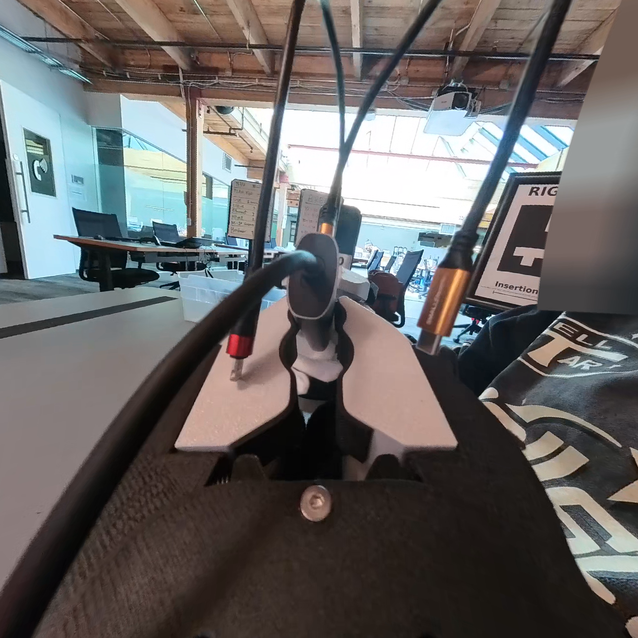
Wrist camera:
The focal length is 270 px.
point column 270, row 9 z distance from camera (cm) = 303.0
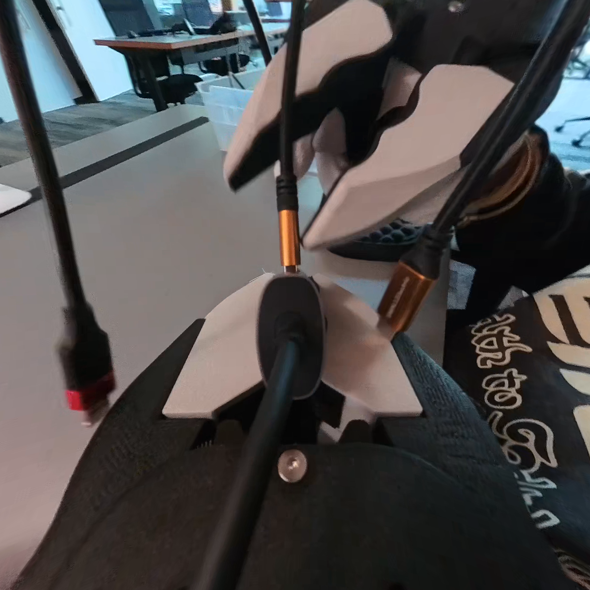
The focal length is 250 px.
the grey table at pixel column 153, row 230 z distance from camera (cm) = 31.5
